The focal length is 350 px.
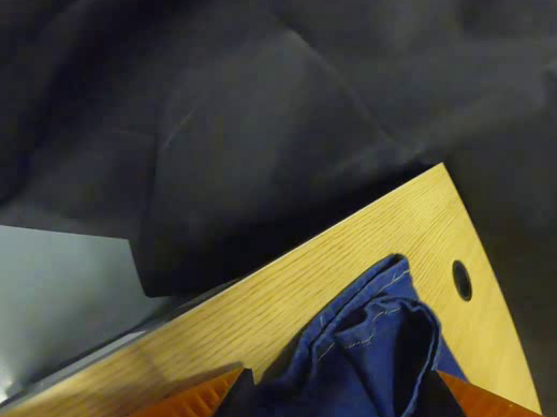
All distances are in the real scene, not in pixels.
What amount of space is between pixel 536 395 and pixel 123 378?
77.4 cm

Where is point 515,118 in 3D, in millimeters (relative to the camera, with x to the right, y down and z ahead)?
(324, -154, 384)

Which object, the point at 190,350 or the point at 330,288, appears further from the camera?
the point at 330,288

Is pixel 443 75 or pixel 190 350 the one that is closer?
pixel 190 350

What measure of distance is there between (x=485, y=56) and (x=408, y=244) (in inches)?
12.66

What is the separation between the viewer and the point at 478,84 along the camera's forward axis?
1.295 ft

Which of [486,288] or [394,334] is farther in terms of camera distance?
[486,288]

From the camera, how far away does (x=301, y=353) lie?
182mm

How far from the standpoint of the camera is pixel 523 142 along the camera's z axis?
390 millimetres

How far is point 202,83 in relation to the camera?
380 mm

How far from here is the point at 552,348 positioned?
16.80 inches

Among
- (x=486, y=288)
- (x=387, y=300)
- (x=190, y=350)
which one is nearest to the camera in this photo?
(x=190, y=350)

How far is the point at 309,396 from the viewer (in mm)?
164

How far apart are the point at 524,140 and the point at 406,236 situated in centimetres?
26.3

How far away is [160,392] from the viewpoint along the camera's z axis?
0.131 m

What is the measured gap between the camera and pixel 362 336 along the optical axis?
7.53 inches

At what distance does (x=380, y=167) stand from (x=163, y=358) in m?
0.472

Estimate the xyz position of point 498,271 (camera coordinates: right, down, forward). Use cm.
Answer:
(36.6, 11.8, 48.1)

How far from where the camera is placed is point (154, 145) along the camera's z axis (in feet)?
1.438

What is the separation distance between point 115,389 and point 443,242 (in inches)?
15.70

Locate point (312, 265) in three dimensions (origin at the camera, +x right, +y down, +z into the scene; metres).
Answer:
(0.023, 0.045, 0.234)

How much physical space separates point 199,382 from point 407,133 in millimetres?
472

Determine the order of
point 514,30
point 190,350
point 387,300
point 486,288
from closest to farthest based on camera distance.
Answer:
point 190,350 → point 387,300 → point 514,30 → point 486,288
